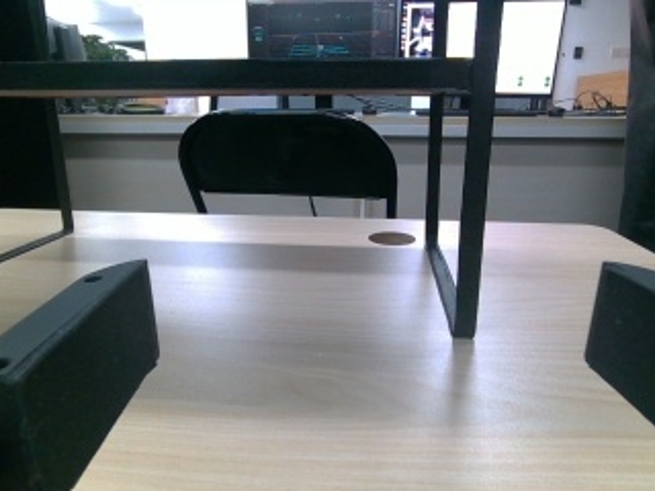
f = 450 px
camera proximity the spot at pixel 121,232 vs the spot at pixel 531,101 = spot at pixel 121,232
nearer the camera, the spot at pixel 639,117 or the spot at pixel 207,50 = spot at pixel 639,117
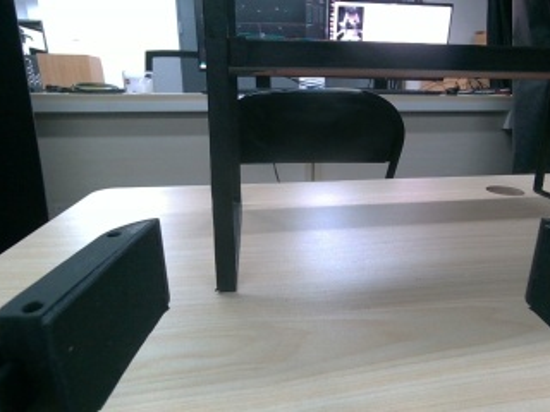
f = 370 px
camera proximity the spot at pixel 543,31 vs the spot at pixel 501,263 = spot at pixel 501,263
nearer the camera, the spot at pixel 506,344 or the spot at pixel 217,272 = spot at pixel 506,344
